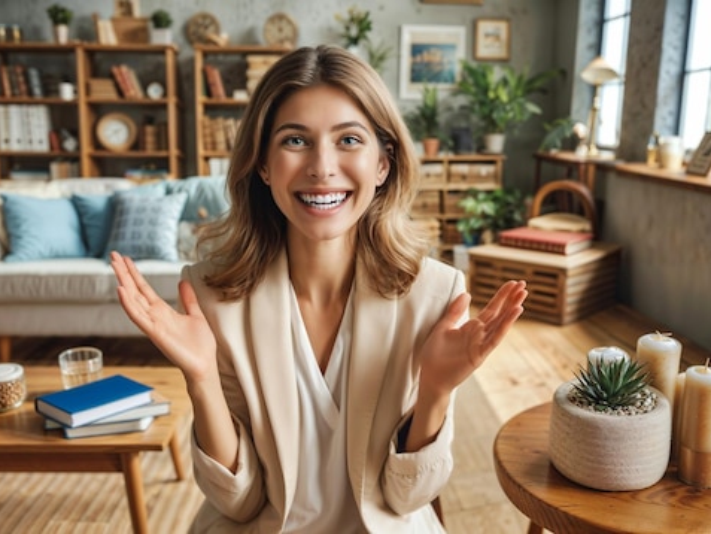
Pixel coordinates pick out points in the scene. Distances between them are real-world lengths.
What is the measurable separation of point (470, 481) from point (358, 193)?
1387 millimetres

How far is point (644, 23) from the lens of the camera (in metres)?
4.00

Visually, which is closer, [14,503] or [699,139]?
[14,503]

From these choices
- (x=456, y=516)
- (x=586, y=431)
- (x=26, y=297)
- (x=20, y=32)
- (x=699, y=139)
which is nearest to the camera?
(x=586, y=431)

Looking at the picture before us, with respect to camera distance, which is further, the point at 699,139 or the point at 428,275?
the point at 699,139

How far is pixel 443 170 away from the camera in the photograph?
5345 millimetres

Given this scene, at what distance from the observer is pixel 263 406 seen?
1.12 metres

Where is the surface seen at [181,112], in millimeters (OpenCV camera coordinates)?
(-1440, -1274, 5729)

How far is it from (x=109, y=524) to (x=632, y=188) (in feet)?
10.5

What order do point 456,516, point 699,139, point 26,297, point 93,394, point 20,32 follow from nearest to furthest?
point 93,394 → point 456,516 → point 26,297 → point 699,139 → point 20,32

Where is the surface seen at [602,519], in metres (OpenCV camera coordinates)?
(0.36, 0.37, 1.03)

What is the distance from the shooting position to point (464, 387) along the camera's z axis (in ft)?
9.63

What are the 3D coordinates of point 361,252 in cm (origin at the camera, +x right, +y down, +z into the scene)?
(1, -2, 122)

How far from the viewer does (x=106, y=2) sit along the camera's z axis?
5.45 meters

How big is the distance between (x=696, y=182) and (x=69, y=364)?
2662 millimetres

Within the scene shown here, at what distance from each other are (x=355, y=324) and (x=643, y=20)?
11.9 feet

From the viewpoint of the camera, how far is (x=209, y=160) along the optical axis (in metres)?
5.45

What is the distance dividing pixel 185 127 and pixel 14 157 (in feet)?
4.68

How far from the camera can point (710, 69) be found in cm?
366

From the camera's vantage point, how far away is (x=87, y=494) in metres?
2.09

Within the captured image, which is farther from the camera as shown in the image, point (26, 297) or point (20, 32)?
point (20, 32)

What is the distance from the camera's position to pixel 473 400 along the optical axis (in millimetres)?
2816

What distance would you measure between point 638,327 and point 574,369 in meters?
0.71
